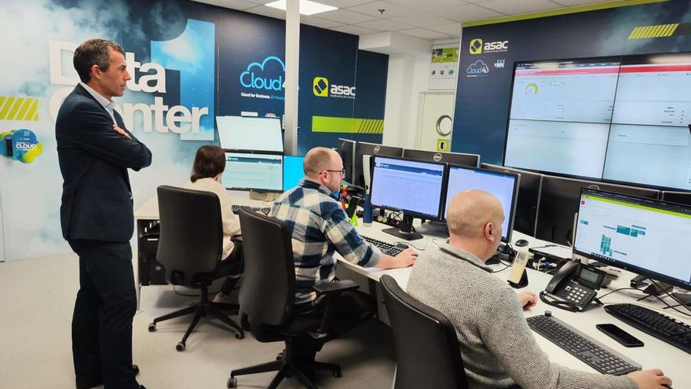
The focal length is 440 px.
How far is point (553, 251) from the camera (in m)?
2.623
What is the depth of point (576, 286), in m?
1.938
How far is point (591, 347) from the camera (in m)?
1.499
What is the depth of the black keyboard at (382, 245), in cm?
248.2
